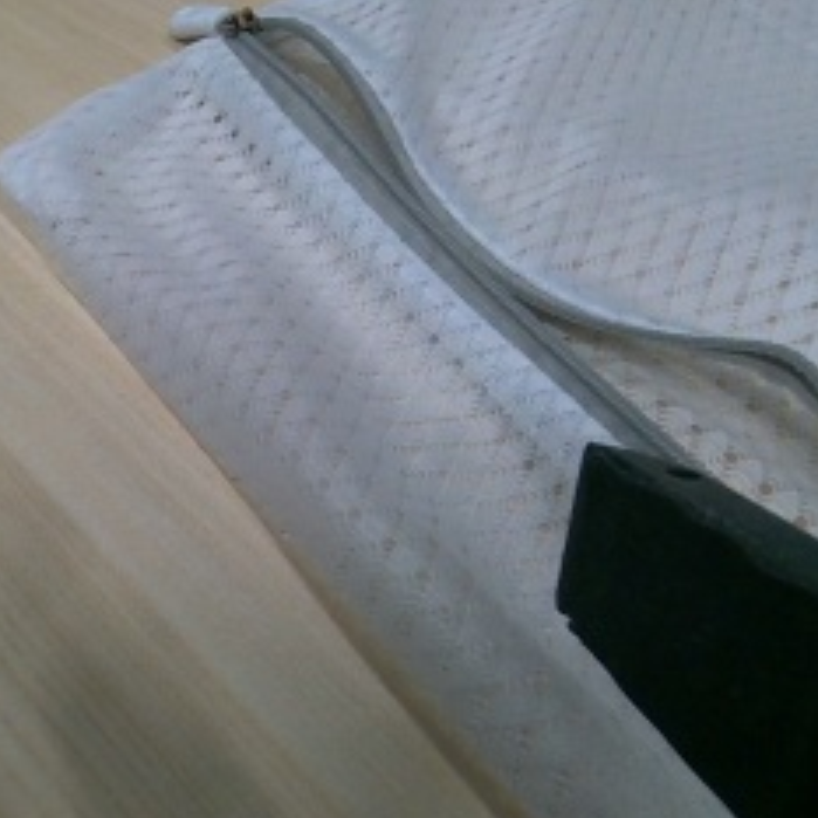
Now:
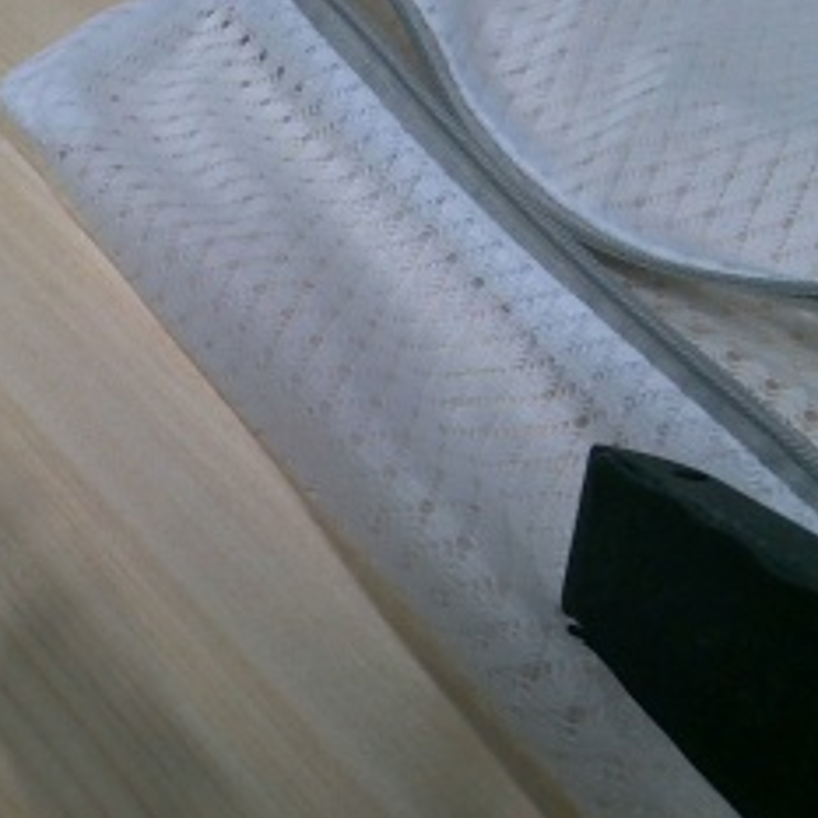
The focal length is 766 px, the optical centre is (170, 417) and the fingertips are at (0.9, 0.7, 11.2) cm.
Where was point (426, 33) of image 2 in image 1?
[381, 113]
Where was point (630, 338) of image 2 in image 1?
[568, 389]
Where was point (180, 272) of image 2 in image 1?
[162, 333]
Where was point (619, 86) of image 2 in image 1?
[557, 159]
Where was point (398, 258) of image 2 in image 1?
[360, 317]
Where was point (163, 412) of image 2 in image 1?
[148, 463]
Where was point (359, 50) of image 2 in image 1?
[322, 129]
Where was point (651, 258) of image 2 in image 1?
[586, 315]
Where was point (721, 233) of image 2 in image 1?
[651, 291]
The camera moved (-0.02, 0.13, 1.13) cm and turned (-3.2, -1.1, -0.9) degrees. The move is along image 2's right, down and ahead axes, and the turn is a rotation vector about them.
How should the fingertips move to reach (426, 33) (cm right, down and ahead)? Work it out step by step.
Same point in image 1: (381, 113)
Lens distortion: small, but the parallax is too slight for a reliable depth
Depth ≈ 14.9 cm
Right of the camera = (x − centre x) × depth / focal length = (426 − 170) × 14.9 / 766 = 5.0 cm
Down from the camera = (y − centre y) × depth / focal length = (33 − 417) × 14.9 / 766 = -7.5 cm
Offset = (right, down, depth) − fingertips = (5.0, -7.5, 14.9) − (0.9, 0.7, 11.2) = (4.1, -8.2, 3.7) cm
Between the fingers? no
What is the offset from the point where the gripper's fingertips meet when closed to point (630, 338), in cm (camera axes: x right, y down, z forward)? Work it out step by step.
Same point in image 1: (568, 389)
Lens distortion: small
With the camera's turn undone = (568, 389) rotated by (3.2, 1.1, 0.9) degrees = (589, 352)
Parallax in x = 589 − 630 = -41 px
Pixels from centre = 589 − 170 = 419 px
Depth = (focal length × move right − pixels from centre × move ahead) / parallax = (766 × (-0.02) − 419 × 1.13) / (-41) = (-15.32 − 473.47) / (-41) = -488.79 / (-41) = 11.9 cm
Right of the camera = (x − centre x) × depth / focal length = (630 − 170) × 11.9 / 766 = 7.1 cm
Down from the camera = (y − centre y) × depth / focal length = (338 − 417) × 11.9 / 766 = -1.2 cm
Offset = (right, down, depth) − fingertips = (7.1, -1.2, 11.9) − (0.9, 0.7, 11.2) = (6.2, -1.9, 0.7) cm
Between the fingers? no
